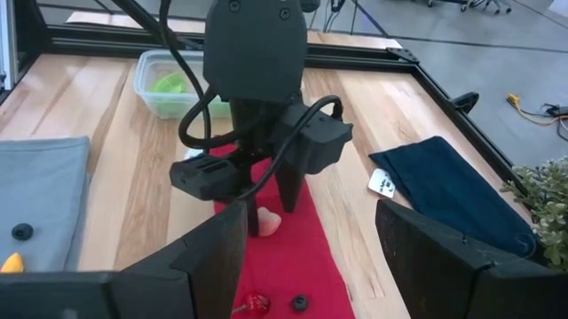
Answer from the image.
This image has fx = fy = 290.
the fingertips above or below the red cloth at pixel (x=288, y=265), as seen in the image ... above
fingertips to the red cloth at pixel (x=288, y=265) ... 0.7 cm left, 14.8 cm down, 14.2 cm forward
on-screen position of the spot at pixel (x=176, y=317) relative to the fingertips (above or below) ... below
